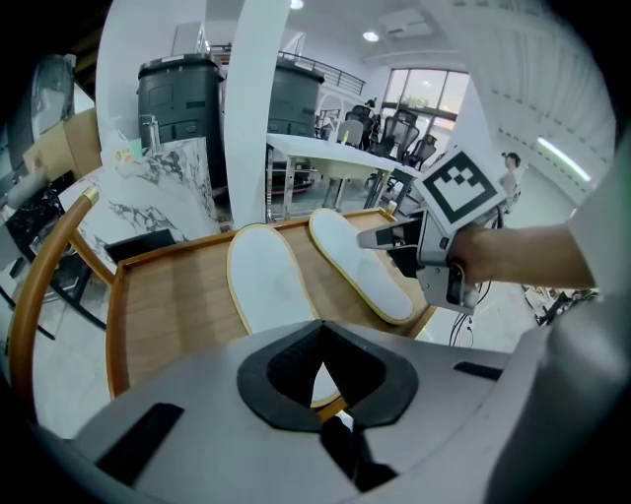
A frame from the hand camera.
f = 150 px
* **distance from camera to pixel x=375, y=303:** 21.8 centimeters
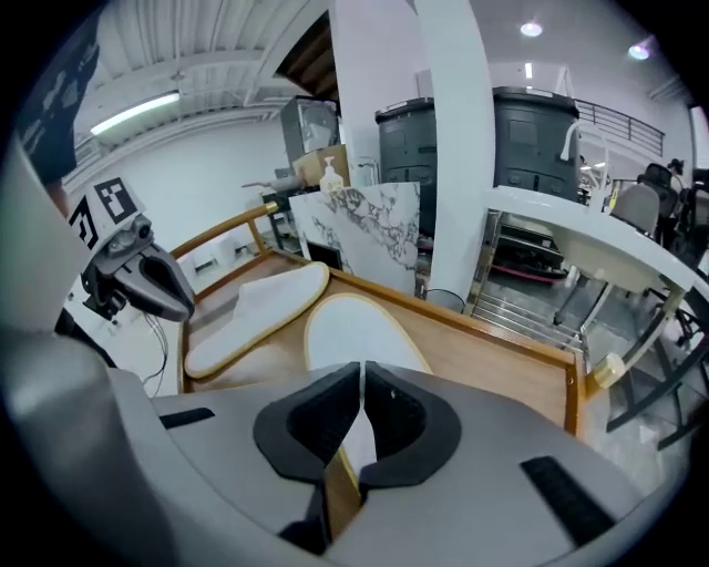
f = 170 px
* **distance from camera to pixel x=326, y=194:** 52.1 centimeters
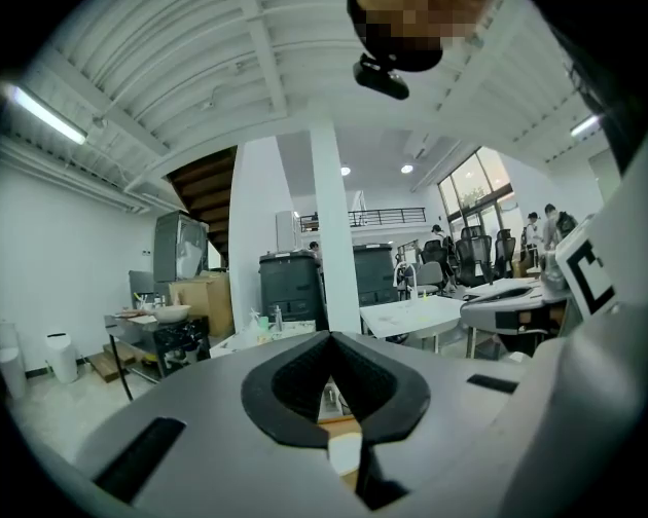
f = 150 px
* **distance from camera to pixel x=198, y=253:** 167.7 centimeters
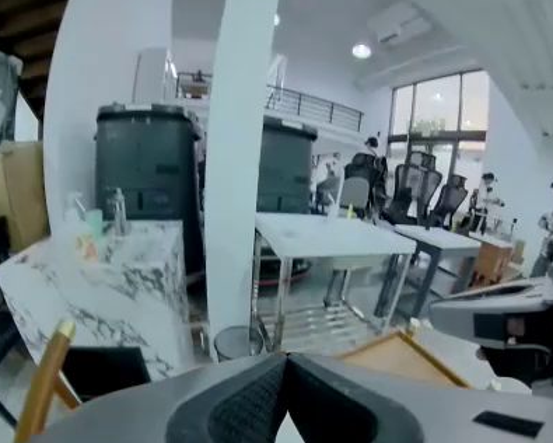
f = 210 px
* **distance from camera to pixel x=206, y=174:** 80.4 centimeters
